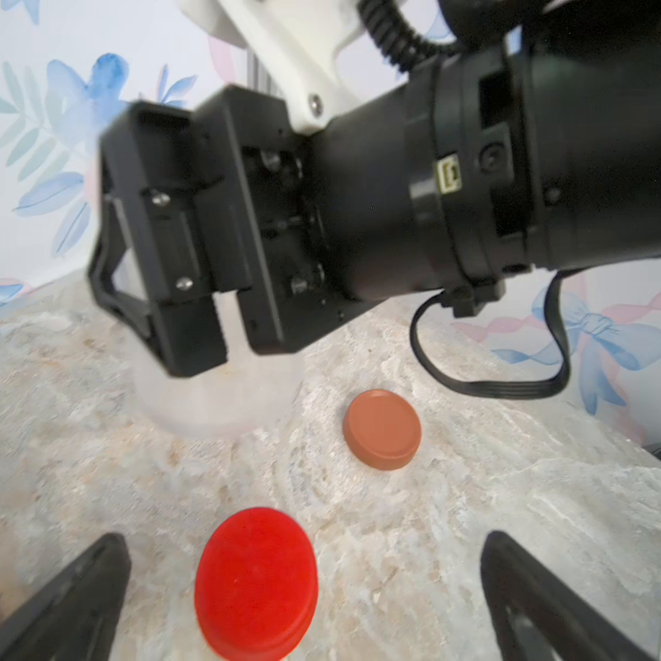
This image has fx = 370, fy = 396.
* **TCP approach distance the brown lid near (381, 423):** 24.5 centimeters
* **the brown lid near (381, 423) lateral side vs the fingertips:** Right
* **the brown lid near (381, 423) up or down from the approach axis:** Down
